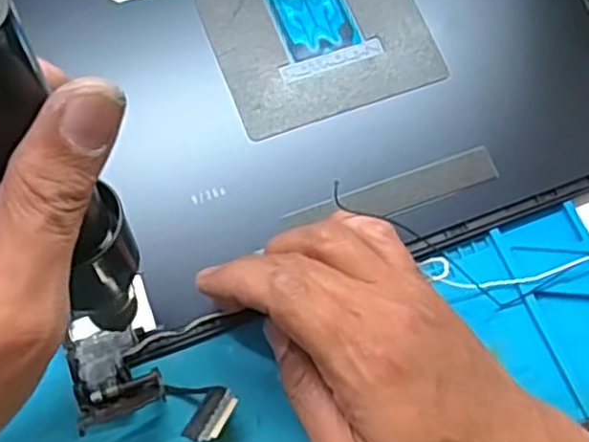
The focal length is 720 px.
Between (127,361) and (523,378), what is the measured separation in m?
0.19

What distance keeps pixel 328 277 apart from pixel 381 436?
6.6cm

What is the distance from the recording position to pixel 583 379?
36.1 centimetres

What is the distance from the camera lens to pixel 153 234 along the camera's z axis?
14.30 inches

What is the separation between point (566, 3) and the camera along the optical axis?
0.43m

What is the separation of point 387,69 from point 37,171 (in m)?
0.26

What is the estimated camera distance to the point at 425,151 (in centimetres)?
39.2

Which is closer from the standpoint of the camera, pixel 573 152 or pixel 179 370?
pixel 179 370

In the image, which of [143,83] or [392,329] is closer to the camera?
[392,329]

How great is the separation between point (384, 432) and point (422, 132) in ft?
0.58

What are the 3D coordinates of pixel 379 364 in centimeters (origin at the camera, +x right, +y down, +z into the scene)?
(3.2, 5.5, 28.1)

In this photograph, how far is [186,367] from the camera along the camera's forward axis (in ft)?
1.15

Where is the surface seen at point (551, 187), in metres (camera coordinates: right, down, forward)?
(0.138, -0.019, 0.389)

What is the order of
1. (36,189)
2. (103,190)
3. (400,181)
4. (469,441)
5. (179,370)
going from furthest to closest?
(400,181) → (179,370) → (469,441) → (103,190) → (36,189)

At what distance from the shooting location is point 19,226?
189 millimetres

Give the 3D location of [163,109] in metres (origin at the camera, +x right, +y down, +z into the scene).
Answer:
(-0.072, -0.061, 0.385)

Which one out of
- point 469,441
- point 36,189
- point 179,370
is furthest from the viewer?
point 179,370

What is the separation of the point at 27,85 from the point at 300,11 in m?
0.25

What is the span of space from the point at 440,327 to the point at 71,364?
0.17 meters

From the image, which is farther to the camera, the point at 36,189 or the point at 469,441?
the point at 469,441

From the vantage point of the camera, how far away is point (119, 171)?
369mm

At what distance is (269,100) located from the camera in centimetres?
39.0

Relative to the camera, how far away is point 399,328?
290 mm
